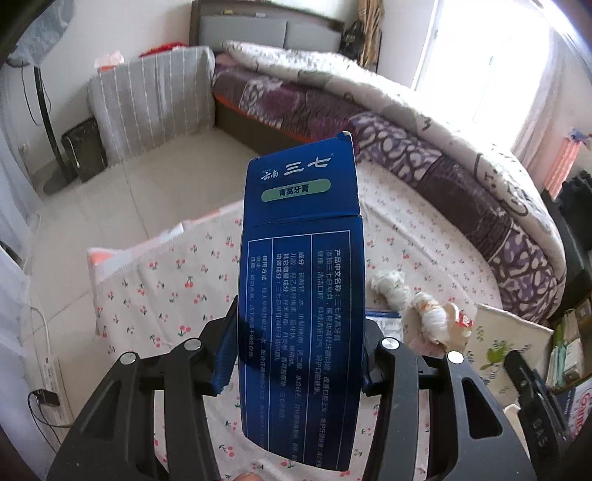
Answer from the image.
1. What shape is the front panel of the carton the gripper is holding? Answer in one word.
Rectangular
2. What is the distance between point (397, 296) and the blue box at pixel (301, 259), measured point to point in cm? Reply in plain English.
distance from point (397, 296) to the blue box at pixel (301, 259) is roughly 24.5 cm
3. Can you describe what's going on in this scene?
A black gripper is holding up a dark blue carton with white Chinese text above a patterned tablecloth. Behind it is a bedroom with a bed covered in purple and white patterned bedding, a tiled floor and a bright window.
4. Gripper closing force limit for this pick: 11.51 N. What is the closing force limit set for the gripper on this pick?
11.51 N
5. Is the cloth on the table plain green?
No, the tablecloth is white or pale with a pattern of small red shapes.
